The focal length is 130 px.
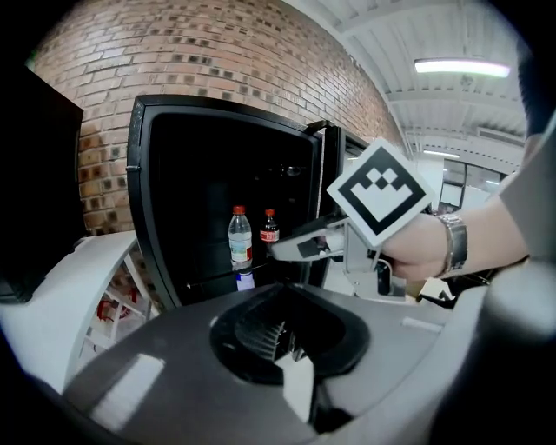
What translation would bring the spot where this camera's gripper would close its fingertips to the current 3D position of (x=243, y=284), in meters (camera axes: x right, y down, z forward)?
(-0.116, 0.131, 0.245)

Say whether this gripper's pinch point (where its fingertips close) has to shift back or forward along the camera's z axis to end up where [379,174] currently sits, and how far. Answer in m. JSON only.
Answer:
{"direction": "back", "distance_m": 0.027}

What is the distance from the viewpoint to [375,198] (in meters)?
0.087

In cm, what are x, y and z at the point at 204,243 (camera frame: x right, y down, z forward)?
(-30.8, 9.0, 48.3)

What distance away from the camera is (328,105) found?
0.734 m

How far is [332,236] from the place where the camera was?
0.127m

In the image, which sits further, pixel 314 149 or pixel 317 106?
pixel 317 106

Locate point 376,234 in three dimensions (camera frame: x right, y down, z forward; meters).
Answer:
(0.074, 0.010, 0.089)

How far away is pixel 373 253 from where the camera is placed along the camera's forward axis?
0.319 feet

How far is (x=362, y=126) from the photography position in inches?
41.14

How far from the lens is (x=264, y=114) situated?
0.198 metres

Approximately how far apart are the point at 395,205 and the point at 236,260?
35.5cm

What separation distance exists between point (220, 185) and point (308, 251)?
1.454 feet

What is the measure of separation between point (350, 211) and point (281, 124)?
226mm

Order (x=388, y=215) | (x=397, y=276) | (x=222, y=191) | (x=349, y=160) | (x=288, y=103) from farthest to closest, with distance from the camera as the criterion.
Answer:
(x=288, y=103) → (x=222, y=191) → (x=349, y=160) → (x=397, y=276) → (x=388, y=215)

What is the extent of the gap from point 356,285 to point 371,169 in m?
0.128

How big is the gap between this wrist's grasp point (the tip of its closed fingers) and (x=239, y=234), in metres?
0.252

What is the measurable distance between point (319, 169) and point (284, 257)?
0.775 ft

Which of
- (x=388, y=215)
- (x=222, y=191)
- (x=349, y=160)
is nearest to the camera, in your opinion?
(x=388, y=215)

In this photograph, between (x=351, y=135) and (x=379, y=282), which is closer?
(x=379, y=282)

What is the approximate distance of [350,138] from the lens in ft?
0.823

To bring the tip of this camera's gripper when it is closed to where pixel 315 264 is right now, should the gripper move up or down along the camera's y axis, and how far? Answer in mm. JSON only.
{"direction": "down", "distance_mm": 64}

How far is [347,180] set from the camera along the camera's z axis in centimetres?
9.8

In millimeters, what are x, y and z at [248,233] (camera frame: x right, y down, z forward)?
(-86, 32, 349)

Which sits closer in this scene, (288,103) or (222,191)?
(222,191)

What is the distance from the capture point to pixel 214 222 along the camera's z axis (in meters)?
0.486

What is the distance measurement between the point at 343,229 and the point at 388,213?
4.2 cm
